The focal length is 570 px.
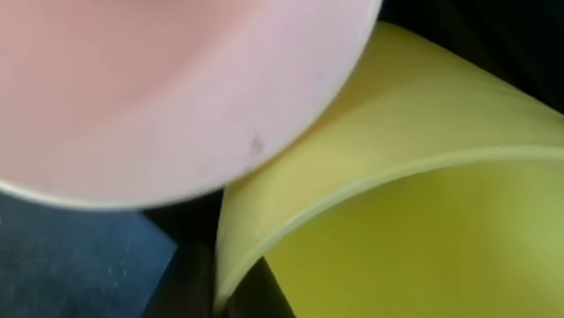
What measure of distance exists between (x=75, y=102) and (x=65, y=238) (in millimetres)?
101

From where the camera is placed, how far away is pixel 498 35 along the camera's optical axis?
0.17 m

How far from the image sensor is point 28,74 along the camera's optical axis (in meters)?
0.09

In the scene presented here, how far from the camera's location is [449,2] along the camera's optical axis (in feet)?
0.53

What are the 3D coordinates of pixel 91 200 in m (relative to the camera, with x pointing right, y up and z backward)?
(-0.030, -0.007, -0.087)

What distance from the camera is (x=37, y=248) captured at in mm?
183

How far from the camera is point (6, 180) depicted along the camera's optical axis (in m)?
0.08

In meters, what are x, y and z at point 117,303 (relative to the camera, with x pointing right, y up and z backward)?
(-0.058, -0.051, -0.198)

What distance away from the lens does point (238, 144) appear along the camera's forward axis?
0.10 meters

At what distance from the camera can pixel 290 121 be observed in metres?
0.09

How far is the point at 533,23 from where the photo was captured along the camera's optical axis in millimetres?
168

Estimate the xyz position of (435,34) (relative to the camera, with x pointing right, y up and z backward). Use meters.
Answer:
(0.042, 0.035, -0.165)

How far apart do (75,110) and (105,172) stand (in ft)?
0.04

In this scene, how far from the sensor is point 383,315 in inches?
5.73
